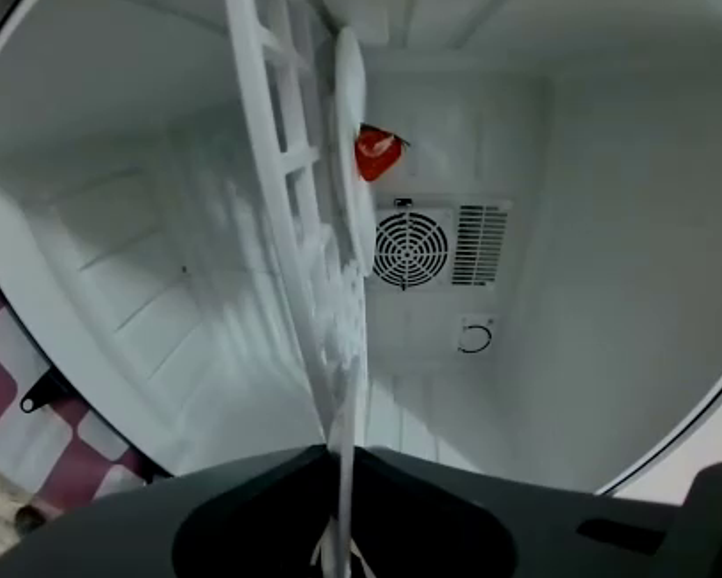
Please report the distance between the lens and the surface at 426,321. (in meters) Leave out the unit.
0.309
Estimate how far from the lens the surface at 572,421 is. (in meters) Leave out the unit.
0.169
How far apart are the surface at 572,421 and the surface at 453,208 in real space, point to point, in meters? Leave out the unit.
0.207
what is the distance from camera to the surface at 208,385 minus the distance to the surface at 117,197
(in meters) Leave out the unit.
0.113
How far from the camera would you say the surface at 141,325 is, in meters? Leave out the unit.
0.203
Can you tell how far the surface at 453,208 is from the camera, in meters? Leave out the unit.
0.240
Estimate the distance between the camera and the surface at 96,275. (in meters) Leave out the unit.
0.159
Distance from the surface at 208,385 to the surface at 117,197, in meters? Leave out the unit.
0.238
